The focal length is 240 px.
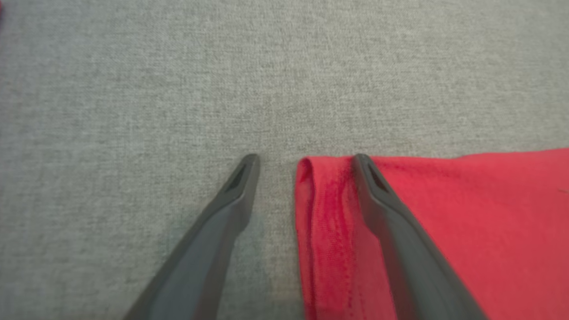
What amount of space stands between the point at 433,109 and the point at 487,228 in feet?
0.18

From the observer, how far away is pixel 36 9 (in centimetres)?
10.2

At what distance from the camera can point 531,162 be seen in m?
0.10

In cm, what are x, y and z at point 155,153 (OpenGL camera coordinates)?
(-4.9, 0.3, -9.0)

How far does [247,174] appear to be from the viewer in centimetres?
8.6

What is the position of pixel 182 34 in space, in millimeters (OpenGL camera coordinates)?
(-46, 57, -105)

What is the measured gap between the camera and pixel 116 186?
87 millimetres

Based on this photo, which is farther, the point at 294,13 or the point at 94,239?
the point at 294,13

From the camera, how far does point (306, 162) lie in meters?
0.09

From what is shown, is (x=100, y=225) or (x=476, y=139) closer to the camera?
(x=100, y=225)

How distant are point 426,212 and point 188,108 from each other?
0.346 ft

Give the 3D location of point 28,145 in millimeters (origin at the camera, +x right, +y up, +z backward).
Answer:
(-96, 5, -87)

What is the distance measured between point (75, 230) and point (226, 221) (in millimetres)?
54

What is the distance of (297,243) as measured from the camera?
3.47 inches

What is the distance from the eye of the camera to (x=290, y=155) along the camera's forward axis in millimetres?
95

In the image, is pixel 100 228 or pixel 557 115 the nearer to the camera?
pixel 100 228

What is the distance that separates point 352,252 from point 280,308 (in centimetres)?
3.2

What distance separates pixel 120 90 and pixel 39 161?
0.126ft

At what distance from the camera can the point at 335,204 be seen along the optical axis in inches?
3.62

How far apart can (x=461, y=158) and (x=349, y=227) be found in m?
0.06

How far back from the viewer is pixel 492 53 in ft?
0.40
